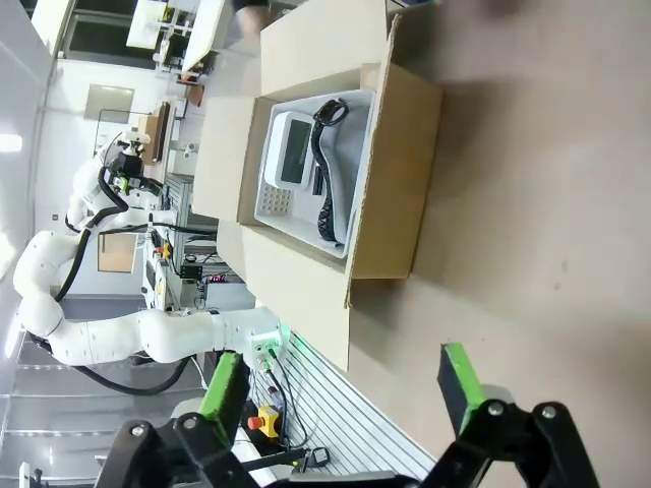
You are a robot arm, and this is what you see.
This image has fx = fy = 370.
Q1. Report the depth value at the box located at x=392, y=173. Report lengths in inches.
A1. 15.6 in.

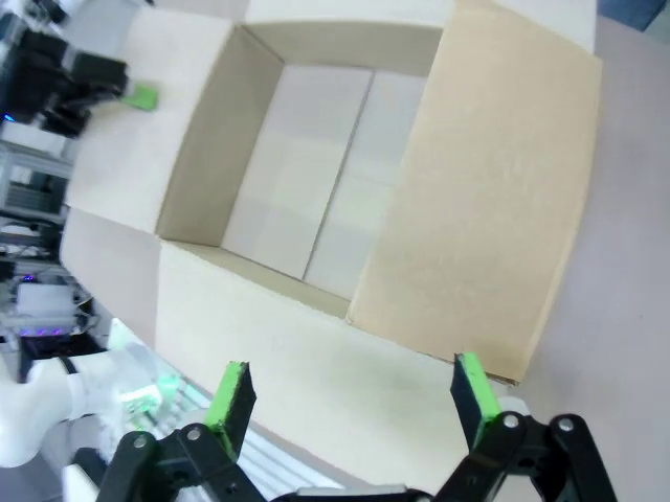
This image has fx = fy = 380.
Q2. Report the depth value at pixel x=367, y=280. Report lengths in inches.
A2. 8.6 in.

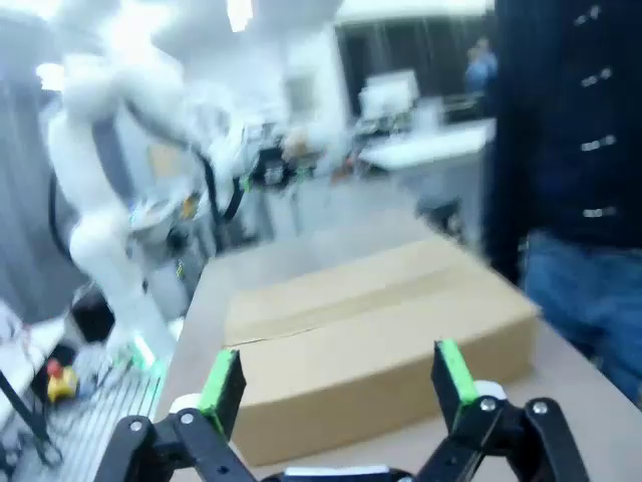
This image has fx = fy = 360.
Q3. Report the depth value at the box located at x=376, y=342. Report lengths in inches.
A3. 14.3 in.

